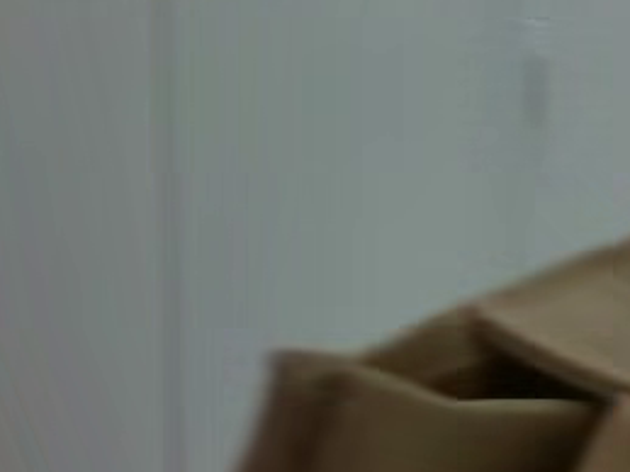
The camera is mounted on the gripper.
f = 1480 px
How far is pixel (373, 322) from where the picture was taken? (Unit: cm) 80.2
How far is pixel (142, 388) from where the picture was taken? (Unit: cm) 63.3
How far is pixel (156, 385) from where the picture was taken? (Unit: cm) 64.1
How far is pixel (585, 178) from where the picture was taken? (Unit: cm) 90.6
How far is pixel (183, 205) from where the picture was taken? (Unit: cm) 63.7
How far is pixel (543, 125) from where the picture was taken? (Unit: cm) 90.9
